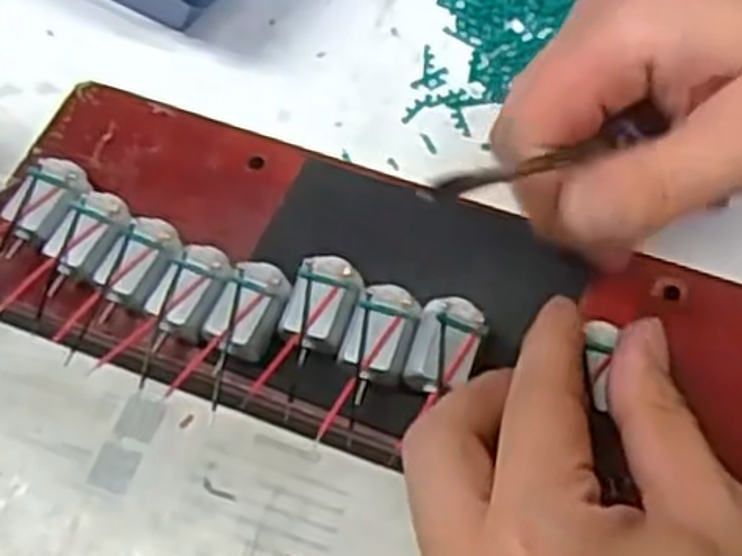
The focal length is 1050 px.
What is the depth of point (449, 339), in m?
0.293
